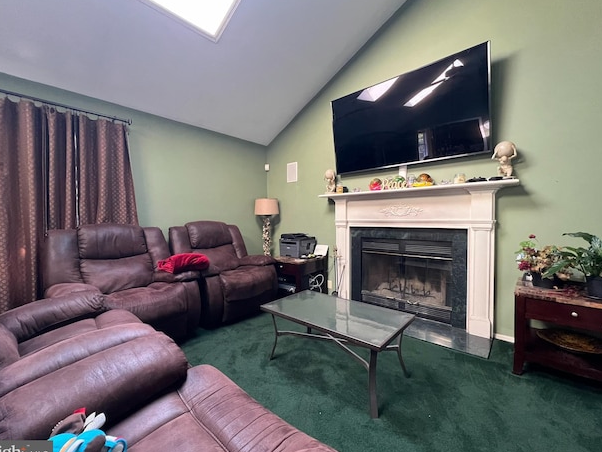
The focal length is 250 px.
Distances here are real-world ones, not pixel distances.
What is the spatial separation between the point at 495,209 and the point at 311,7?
237 cm

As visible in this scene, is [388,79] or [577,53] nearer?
[577,53]

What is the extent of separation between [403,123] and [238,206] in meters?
2.39

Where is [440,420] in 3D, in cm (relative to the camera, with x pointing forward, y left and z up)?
(134, -72, -101)

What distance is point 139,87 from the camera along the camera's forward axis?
2.49 m

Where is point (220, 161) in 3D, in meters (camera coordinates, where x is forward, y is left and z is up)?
(3.50, 1.12, 0.90)

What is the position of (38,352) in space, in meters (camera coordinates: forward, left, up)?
(0.88, 0.93, -0.45)

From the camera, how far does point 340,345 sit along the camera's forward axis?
1.67 m

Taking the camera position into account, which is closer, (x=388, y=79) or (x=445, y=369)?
(x=445, y=369)

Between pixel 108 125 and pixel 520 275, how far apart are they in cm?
398

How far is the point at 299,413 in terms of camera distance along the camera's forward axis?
1.38 metres

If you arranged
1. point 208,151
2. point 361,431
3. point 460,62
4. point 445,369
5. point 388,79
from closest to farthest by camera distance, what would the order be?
point 361,431, point 445,369, point 460,62, point 388,79, point 208,151

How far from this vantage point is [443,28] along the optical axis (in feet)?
7.75

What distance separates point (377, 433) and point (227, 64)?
10.3 feet

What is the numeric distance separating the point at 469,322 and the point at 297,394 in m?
1.65

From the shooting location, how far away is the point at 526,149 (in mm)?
2023

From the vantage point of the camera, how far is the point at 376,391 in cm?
147

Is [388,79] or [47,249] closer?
[47,249]

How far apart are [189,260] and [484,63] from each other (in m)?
2.94

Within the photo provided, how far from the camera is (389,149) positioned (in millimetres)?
2655

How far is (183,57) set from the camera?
2351 millimetres

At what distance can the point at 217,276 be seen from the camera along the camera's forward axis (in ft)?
8.09

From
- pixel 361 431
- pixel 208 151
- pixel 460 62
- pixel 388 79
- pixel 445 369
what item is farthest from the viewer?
pixel 208 151
